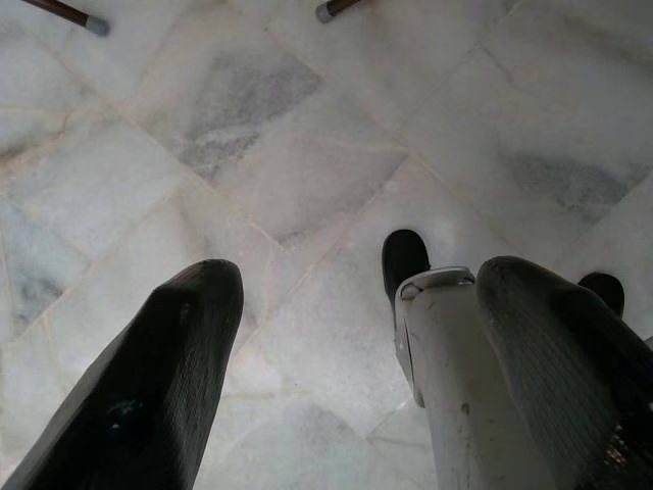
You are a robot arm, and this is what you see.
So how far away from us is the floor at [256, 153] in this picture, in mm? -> 673
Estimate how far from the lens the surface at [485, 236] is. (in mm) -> 646
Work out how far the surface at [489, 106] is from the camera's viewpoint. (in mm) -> 644
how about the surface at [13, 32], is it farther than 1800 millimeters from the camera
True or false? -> false
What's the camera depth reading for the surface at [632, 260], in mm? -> 631
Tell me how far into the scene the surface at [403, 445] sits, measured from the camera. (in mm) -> 662
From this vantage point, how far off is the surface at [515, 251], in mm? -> 645
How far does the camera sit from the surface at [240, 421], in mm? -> 681
